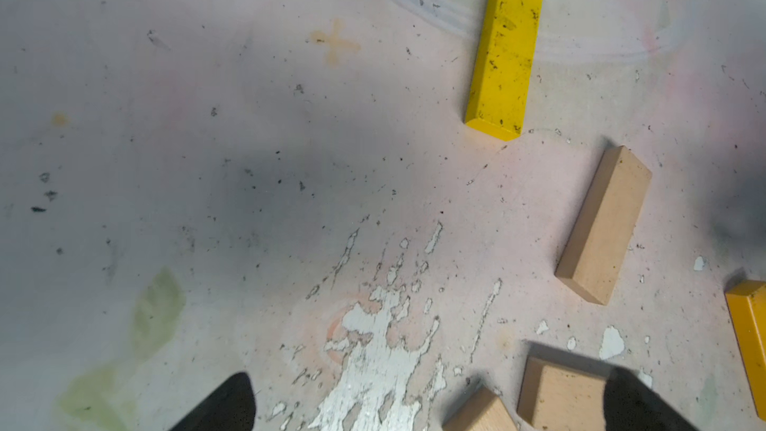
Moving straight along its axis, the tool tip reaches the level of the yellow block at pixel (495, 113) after 124 millimetres.
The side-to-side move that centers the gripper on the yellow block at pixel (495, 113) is 36 millimetres to the right.
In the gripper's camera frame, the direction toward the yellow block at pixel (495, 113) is up.
